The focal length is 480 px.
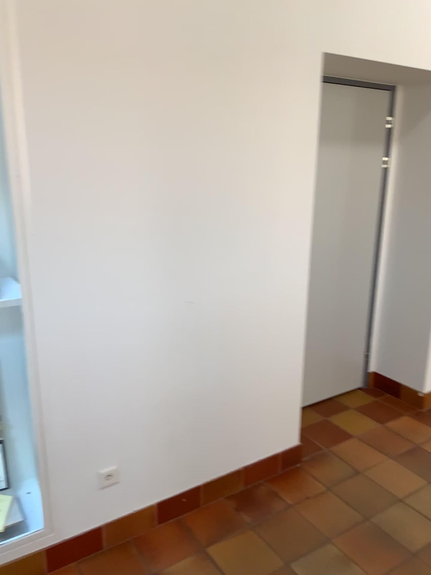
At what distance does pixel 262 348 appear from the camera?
7.68 ft

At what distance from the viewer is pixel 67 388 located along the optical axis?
1.83 metres

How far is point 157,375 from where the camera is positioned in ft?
6.70

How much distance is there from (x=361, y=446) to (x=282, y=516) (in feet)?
2.58

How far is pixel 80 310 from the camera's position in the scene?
5.87 ft

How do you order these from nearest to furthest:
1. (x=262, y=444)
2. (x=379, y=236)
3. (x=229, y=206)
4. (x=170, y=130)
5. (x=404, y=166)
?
(x=170, y=130) → (x=229, y=206) → (x=262, y=444) → (x=404, y=166) → (x=379, y=236)

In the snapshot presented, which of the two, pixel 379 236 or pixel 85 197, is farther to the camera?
pixel 379 236

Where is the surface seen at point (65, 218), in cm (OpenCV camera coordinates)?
(-53, -22, 169)

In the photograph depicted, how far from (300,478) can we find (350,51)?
2.14 metres

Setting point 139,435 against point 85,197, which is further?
point 139,435

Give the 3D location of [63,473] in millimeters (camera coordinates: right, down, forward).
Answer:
(-603, 765, 1892)

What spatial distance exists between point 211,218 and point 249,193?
22 cm

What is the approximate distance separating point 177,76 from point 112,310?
0.92m

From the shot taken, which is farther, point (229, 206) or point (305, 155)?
point (305, 155)

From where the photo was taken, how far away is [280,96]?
6.81 ft

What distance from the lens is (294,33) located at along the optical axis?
6.70 ft

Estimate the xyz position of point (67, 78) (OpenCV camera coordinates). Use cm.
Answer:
(-49, -68, 159)

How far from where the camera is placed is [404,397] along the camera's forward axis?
131 inches

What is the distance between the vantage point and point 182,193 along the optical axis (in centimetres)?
192

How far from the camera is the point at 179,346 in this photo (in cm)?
207

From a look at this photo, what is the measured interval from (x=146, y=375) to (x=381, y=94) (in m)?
2.30

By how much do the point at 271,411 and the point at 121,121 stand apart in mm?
1593

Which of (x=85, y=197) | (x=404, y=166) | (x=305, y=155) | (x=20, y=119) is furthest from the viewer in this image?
(x=404, y=166)
